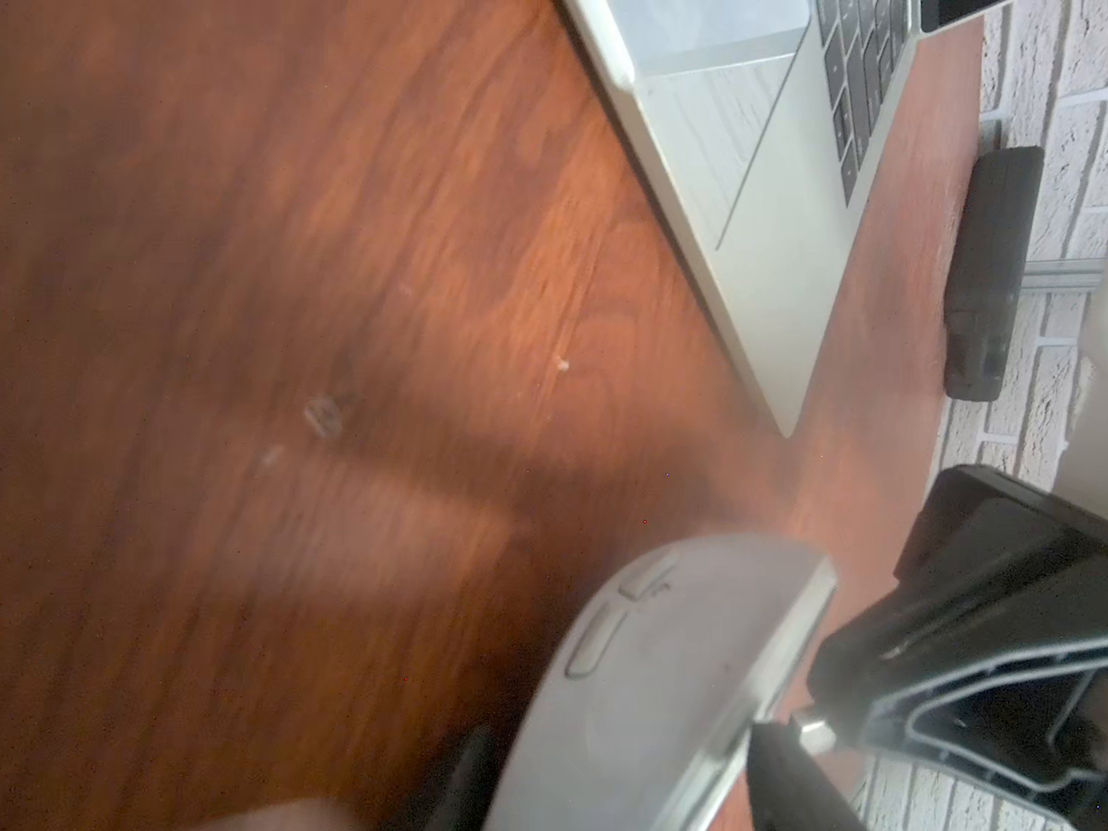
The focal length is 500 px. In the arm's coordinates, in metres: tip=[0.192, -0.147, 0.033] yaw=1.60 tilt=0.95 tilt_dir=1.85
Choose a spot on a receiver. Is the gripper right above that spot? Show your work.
Receiver: at (818, 731)
Where the gripper would land: (542, 690)
Gap right in the image ≈ 0.040 m
Gap up in the image ≈ -0.014 m
Image right, in the arm's axes = (cos(yaw), sin(yaw)) = (cos(1.60), sin(1.60)) = (-0.029, 1.000)
Image up, in the arm's axes = (-sin(yaw), cos(yaw)) = (-1.000, -0.029)
Move = gap right * image right + gap up * image up = 0.040 * (-0.029, 1.000) + (-0.014) * (-1.000, -0.029) = (0.013, 0.040) m
New position = tip + move = (0.192, -0.147) + (0.013, 0.040) = (0.205, -0.107) m
Distance to move = sqrt(0.013^2 + 0.040^2) = 0.042 m
Lined up (within 0.02 m)? 0.042 >= 0.02, so no
